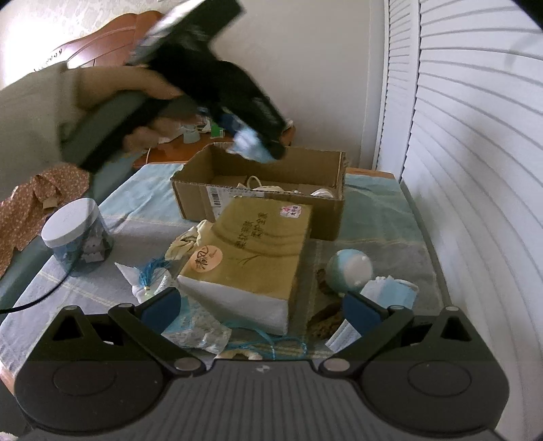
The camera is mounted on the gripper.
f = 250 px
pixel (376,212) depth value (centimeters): 34.8
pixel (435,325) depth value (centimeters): 6.9
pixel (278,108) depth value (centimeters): 91.8
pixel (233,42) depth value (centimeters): 77.6
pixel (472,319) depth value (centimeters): 17.9
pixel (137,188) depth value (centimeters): 46.8
